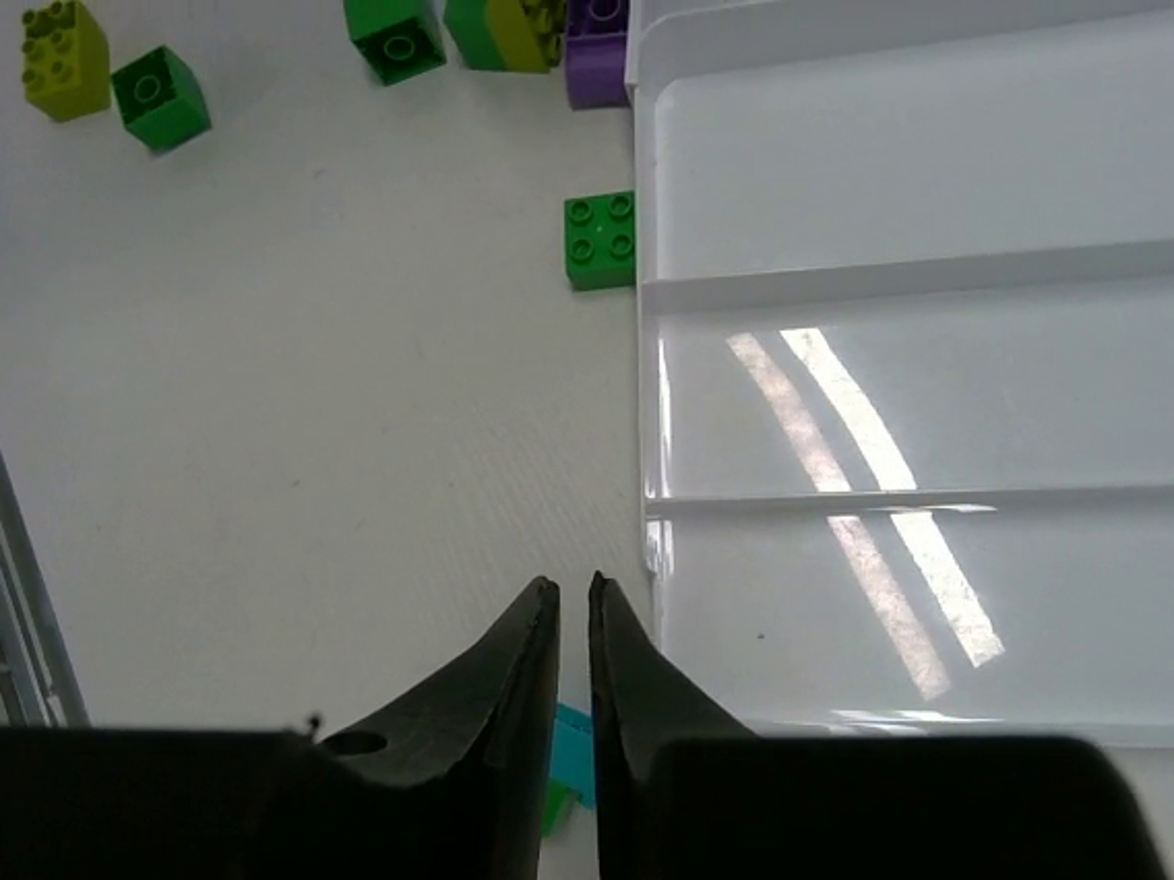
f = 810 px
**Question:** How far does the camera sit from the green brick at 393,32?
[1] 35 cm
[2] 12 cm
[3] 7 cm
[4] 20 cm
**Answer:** [1]

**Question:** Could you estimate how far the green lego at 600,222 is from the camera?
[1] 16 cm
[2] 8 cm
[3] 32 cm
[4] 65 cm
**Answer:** [3]

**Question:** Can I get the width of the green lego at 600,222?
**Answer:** 3 cm

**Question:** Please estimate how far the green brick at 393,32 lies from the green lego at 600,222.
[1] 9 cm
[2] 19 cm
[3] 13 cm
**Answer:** [3]

